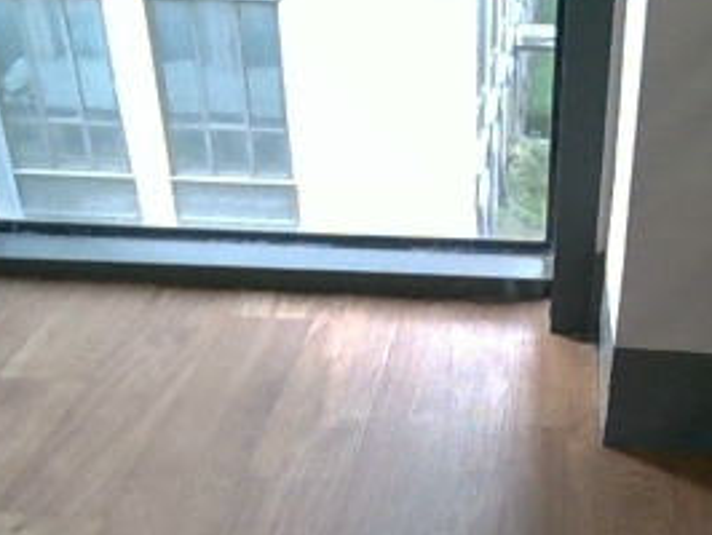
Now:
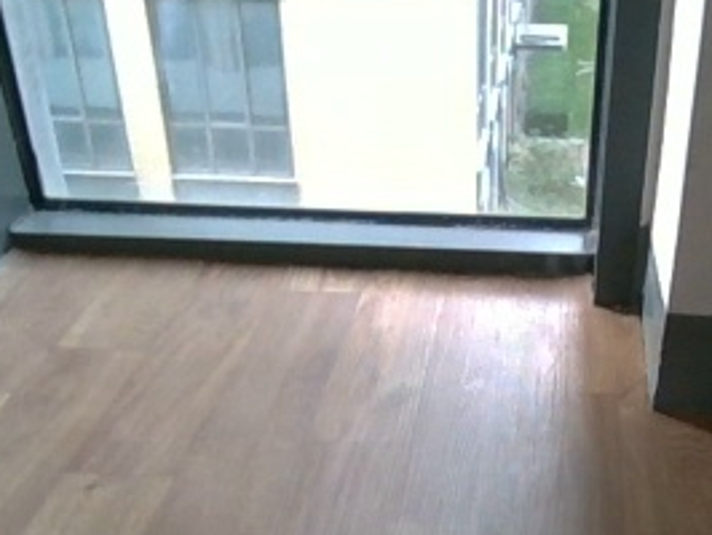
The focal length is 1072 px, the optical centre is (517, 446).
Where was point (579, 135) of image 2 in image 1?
hidden
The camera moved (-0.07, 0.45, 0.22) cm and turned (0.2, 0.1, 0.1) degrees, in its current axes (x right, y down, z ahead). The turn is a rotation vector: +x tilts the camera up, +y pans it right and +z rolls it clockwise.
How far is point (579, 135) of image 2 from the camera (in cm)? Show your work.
In image 1: hidden, so can't triangulate
Depth by eye ~ 150.7 cm
